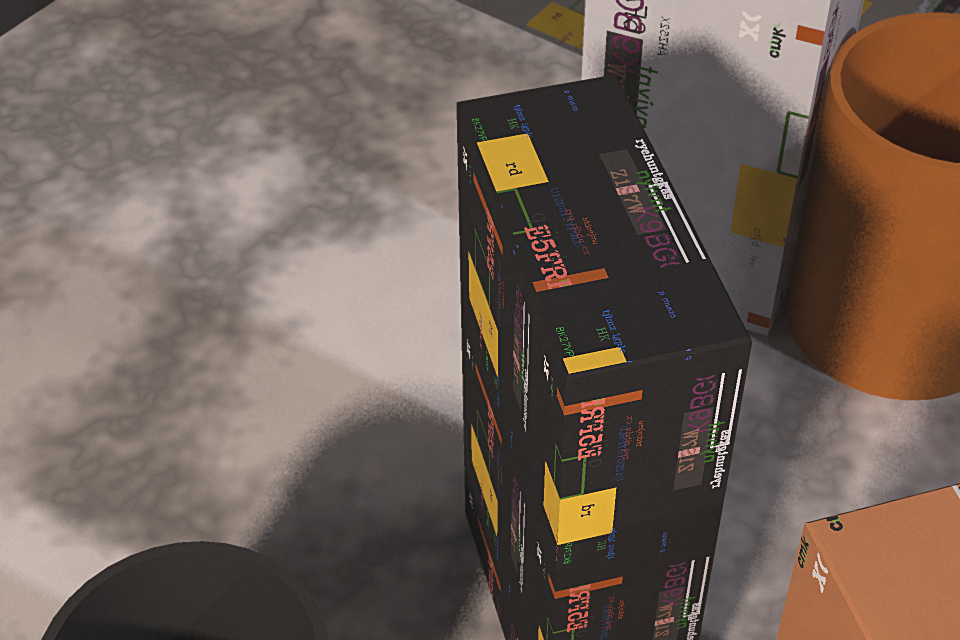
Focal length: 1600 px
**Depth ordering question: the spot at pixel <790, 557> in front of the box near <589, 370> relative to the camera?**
No

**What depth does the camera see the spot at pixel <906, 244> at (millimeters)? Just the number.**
482

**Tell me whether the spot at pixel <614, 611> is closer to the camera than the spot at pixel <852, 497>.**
Yes

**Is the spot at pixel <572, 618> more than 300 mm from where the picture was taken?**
Yes

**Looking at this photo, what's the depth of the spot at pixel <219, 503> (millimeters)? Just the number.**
504

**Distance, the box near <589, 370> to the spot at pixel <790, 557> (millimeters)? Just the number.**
193

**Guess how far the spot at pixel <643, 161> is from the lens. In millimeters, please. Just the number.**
363

